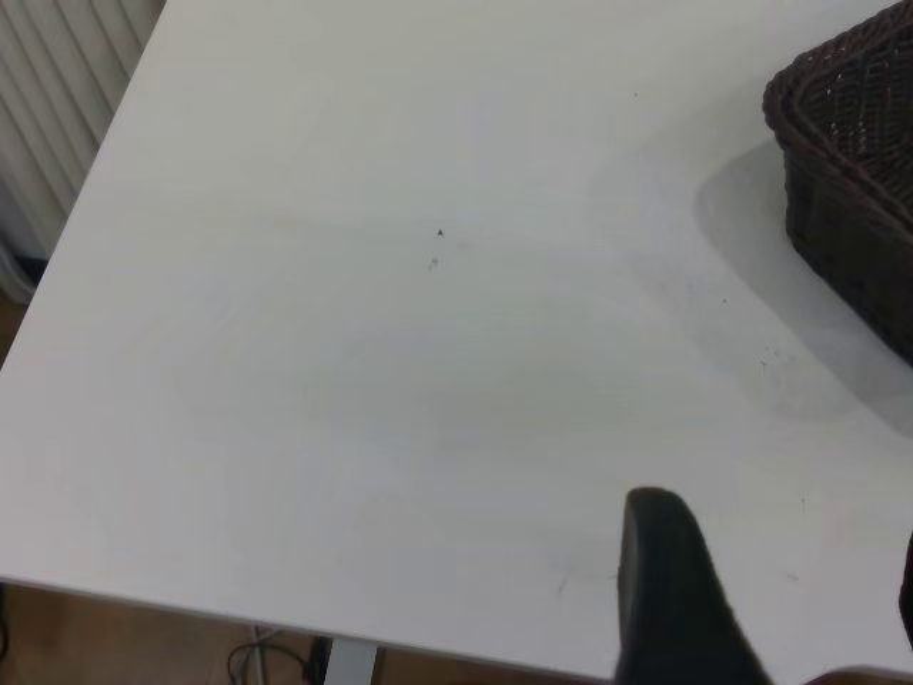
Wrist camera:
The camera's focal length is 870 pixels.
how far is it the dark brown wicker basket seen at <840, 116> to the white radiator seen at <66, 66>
64.0 cm
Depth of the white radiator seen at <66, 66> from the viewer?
77.7 cm
